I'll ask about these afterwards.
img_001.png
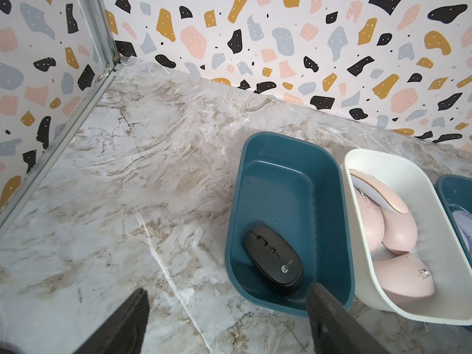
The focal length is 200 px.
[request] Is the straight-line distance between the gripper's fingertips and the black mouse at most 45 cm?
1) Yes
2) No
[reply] 1
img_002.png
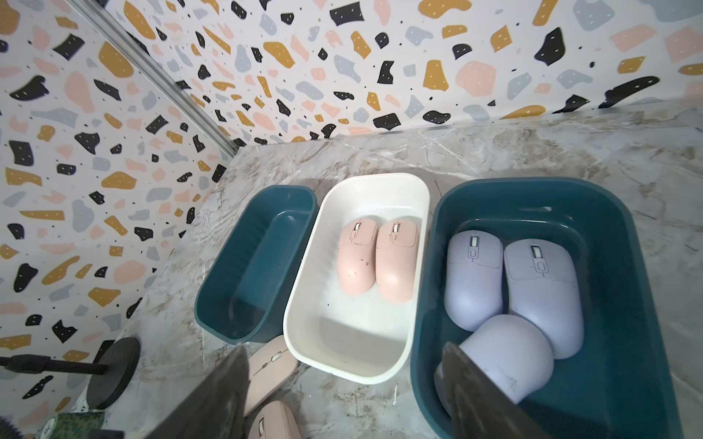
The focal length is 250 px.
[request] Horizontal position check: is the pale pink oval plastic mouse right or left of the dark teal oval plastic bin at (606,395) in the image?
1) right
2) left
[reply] 2
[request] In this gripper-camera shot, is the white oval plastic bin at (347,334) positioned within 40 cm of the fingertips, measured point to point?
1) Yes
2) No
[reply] 1
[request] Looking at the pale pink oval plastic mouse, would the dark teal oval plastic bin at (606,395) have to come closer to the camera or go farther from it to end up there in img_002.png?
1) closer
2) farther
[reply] 2
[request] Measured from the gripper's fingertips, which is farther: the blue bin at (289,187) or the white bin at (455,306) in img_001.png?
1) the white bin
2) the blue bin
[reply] 1
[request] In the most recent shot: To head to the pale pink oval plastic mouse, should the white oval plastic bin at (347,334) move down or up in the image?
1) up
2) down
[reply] 1
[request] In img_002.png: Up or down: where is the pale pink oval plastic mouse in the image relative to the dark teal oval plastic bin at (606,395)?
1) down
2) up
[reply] 2
